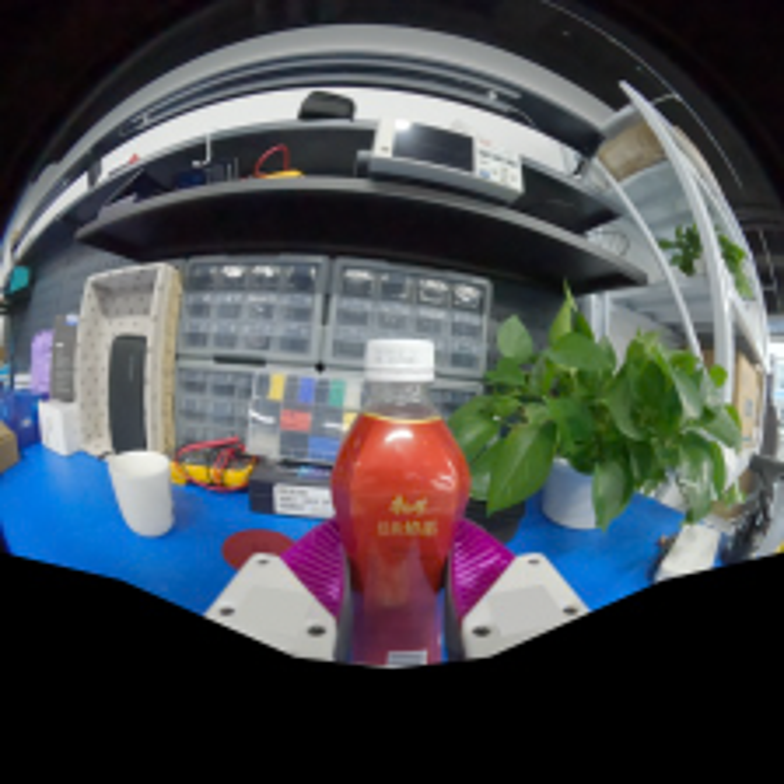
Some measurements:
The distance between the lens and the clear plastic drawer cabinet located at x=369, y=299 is 0.49 meters.
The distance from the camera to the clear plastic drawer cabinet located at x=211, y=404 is 0.48 meters.
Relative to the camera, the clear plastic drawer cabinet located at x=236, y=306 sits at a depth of 0.46 meters.
